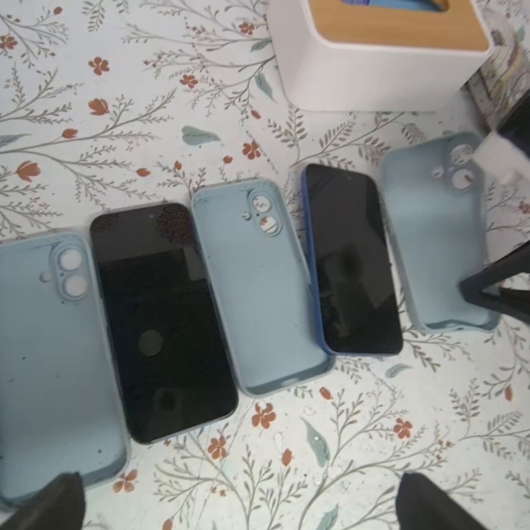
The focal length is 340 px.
Is the pale blue case at (257,269) left or right of the gripper, and by how much in centimeters? right: 0.8
From the camera, how far is the pale blue case at (257,269) in centimeters? 25.4
Can you tell me the distance from the gripper's fingers to the phone at (180,393) in centimeters? 12.7
